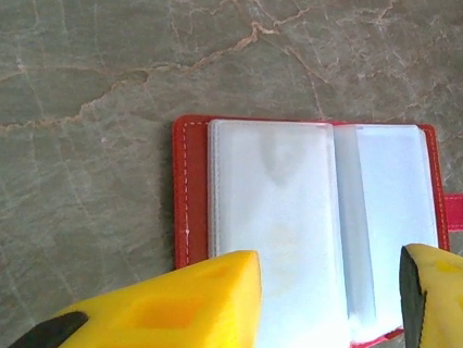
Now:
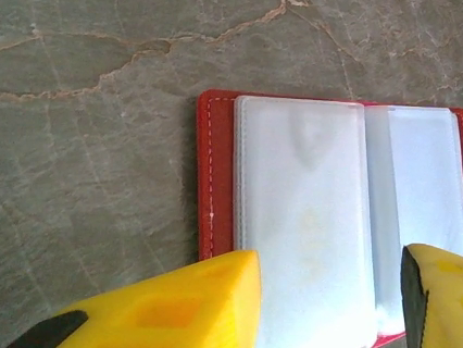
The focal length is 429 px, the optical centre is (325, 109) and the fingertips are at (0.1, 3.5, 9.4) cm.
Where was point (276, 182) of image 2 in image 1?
[249, 199]
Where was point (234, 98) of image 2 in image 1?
[207, 122]
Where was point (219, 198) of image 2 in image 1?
[194, 216]
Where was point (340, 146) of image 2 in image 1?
[310, 164]
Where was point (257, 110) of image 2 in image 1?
[229, 132]
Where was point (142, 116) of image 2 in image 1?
[121, 141]
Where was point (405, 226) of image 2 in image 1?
[376, 239]
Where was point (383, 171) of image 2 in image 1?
[352, 186]
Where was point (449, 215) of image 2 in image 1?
[419, 227]
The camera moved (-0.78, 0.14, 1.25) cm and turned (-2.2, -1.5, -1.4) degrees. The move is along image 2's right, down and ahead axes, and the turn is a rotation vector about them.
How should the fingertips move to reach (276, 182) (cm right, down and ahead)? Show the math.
In image 1: (249, 199)
Lens distortion: small
With the camera's turn undone = (249, 199) rotated by (2.2, 1.5, 1.4) degrees = (259, 180)
Disparity in x = 259 - 276 = -17 px
Pixels from centre = 259 - 325 = -66 px
Depth = (focal length · move right - pixels from centre · move ahead) / disparity = (429 · (-0.78) - (-66) · 1.25) / (-17) = (-334.62 - (-82.5)) / (-17) = -252.12 / (-17) = 14.8 cm
Right of the camera = (x - centre x) · depth / focal length = (276 - 325) · 14.8 / 429 = -1.7 cm
Down from the camera = (y - centre y) · depth / focal length = (182 - 109) · 14.8 / 429 = 2.5 cm
From the fingertips = (right, down, depth) - fingertips = (-1.7, 2.5, 14.8) - (0.1, 3.5, 9.4) = (-1.8, -1.0, 5.4) cm
Between the fingers? no
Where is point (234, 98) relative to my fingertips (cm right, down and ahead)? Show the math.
In image 1: (207, 122)
Lens distortion: small
With the camera's turn undone = (207, 122) rotated by (2.2, 1.5, 1.4) degrees = (219, 103)
Disparity in x = 219 - 234 = -15 px
Pixels from centre = 219 - 325 = -106 px
Depth = (focal length · move right - pixels from centre · move ahead) / disparity = (429 · (-0.78) - (-106) · 1.25) / (-15) = (-334.62 - (-132.5)) / (-15) = -202.12 / (-15) = 13.5 cm
Right of the camera = (x - centre x) · depth / focal length = (234 - 325) · 13.5 / 429 = -2.9 cm
Down from the camera = (y - centre y) · depth / focal length = (98 - 109) · 13.5 / 429 = -0.3 cm
From the fingertips = (right, down, depth) - fingertips = (-2.9, -0.3, 13.5) - (0.1, 3.5, 9.4) = (-3.0, -3.8, 4.1) cm
Between the fingers? no
